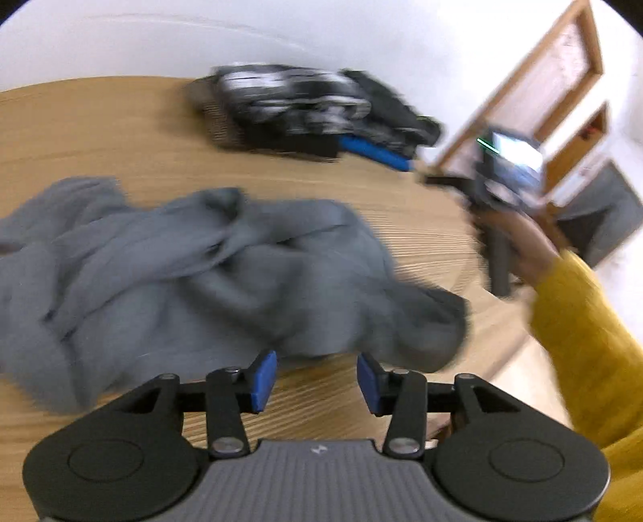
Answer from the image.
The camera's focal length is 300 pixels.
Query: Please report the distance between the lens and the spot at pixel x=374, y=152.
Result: 60.6 cm
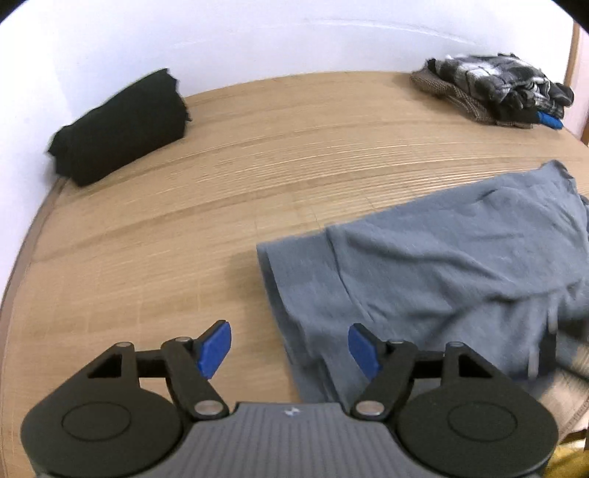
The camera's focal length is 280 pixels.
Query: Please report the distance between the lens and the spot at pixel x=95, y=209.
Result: 35.1 cm
